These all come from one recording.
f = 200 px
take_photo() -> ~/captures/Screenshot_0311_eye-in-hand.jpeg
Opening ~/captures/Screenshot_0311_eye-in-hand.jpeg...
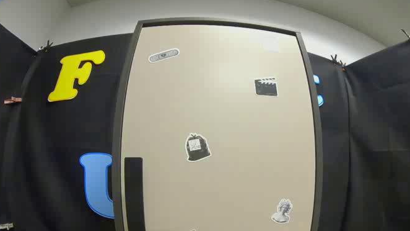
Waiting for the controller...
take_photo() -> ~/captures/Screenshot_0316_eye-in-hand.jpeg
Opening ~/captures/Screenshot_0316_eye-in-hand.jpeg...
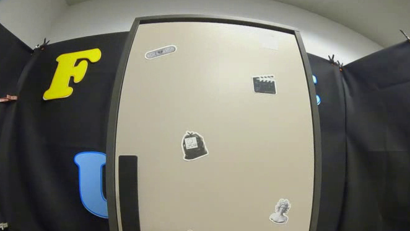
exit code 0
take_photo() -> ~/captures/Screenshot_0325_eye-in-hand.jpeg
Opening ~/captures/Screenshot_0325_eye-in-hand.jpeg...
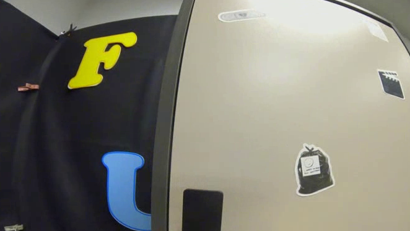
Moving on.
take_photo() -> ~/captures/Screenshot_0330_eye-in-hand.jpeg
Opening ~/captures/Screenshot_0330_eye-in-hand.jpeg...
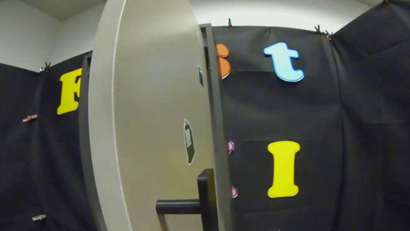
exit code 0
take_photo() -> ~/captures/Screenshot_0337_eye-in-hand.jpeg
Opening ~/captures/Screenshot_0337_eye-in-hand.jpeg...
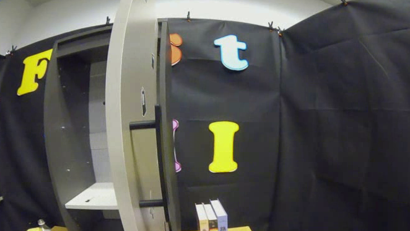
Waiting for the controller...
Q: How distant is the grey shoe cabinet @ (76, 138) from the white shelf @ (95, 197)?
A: Around 26.8 centimetres, point to point.
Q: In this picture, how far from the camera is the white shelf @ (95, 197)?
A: Depth: 56.4 centimetres.
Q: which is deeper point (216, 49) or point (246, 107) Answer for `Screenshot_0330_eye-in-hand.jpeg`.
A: point (246, 107)
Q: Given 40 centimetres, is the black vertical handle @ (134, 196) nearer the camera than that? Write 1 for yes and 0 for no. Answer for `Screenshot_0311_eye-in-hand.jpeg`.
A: 1
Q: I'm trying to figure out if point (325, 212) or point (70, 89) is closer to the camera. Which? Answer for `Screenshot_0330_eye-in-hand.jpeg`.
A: Going with point (325, 212).
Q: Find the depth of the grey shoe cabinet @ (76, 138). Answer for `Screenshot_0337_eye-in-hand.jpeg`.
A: It's 66.5 centimetres away.
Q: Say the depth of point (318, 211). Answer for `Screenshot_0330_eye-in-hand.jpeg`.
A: Looks like 84.6 centimetres.
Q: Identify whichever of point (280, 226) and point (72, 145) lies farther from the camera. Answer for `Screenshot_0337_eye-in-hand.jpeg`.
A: Point (280, 226) is further away.
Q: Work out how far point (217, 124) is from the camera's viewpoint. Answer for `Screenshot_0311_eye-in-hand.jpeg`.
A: Approximately 32.6 centimetres.
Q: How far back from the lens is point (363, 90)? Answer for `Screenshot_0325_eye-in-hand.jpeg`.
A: 17.4 centimetres, roughly.
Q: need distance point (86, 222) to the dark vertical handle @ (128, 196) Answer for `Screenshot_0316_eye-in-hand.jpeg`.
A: Somewhere around 61.8 centimetres.
